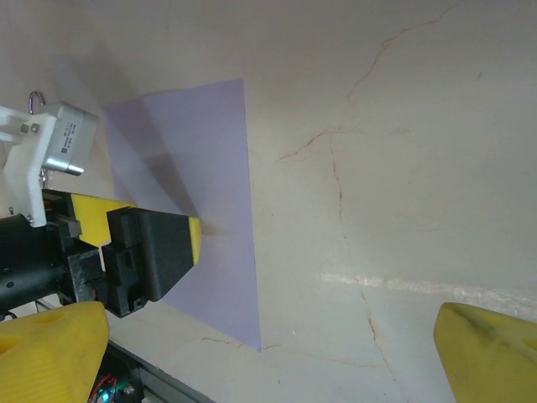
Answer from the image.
Query: Need the left-right offset of the paper at (178, 149) wrt the fingertips.
A) right 73mm
B) left 73mm
Result: B) left 73mm
Query: Range to the paper at (178, 149)?
A) 410mm
B) 262mm
Result: B) 262mm
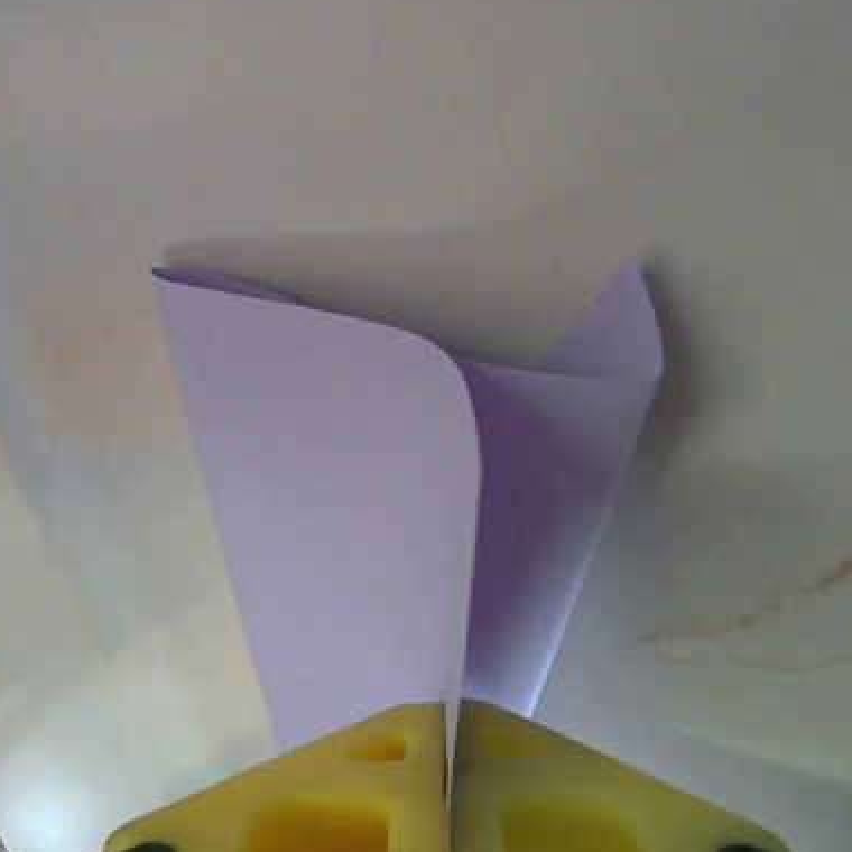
Query: Need the left-right offset of the lavender paper sheet at (411, 492) wrt the fingertips. Measure in millimeters.
Result: left 4mm
Query: Range to the lavender paper sheet at (411, 492)?
A) 191mm
B) 106mm
C) 58mm
D) 347mm
Result: B) 106mm
